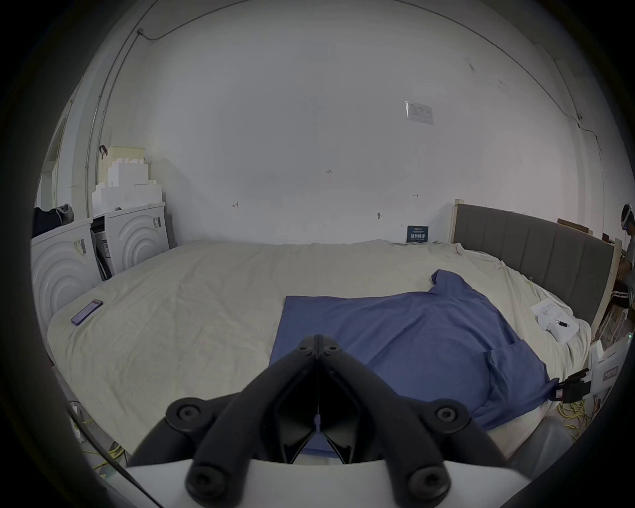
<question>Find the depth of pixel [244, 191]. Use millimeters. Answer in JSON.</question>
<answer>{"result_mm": 1176}</answer>
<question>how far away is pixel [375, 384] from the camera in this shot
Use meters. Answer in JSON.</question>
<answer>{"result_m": 0.061}</answer>
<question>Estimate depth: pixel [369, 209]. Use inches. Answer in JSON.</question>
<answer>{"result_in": 47.1}</answer>
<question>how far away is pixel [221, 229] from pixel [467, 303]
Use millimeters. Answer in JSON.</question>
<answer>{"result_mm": 1465}</answer>
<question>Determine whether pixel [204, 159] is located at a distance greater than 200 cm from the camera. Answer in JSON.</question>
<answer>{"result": false}</answer>
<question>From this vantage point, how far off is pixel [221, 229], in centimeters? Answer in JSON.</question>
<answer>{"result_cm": 125.5}</answer>
